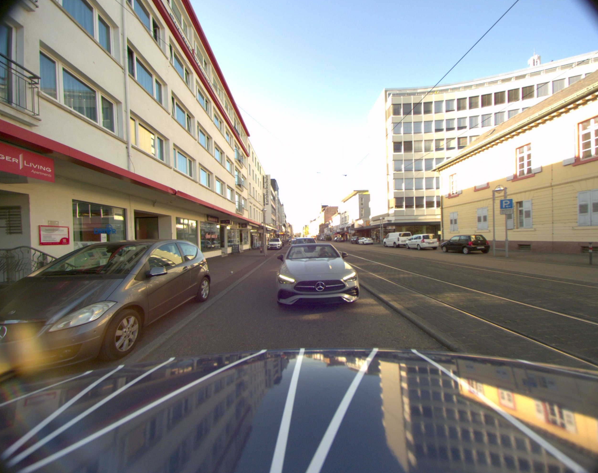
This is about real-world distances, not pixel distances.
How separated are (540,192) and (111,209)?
24.0 m

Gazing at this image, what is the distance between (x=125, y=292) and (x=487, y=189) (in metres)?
24.8

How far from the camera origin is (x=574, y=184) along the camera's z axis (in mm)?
12621

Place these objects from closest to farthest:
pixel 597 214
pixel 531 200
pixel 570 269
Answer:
1. pixel 570 269
2. pixel 597 214
3. pixel 531 200

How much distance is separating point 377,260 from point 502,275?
616 cm

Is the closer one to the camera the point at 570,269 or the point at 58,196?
the point at 58,196

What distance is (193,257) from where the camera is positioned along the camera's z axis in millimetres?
5498

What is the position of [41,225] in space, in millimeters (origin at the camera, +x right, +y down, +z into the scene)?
(-6536, -266, 5643)

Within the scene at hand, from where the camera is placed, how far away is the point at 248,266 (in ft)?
43.8

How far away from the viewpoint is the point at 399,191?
36948mm

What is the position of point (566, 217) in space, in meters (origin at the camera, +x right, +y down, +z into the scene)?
(16.47, -1.14, 13.02)

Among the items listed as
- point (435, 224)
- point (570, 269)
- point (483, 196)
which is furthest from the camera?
point (435, 224)

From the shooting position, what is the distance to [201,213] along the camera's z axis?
1424 cm

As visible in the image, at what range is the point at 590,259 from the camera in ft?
36.9

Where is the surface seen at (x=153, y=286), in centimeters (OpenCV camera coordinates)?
(-234, 81, 352)

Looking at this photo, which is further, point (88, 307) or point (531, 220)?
point (531, 220)

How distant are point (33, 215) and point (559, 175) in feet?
80.2

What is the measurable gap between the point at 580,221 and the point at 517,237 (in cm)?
380

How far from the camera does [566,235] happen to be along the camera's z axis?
42.6 ft

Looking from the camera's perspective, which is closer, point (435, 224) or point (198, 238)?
point (198, 238)

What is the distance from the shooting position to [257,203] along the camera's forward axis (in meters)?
36.7

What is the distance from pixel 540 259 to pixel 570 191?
4.67 m

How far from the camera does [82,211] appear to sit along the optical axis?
830 cm
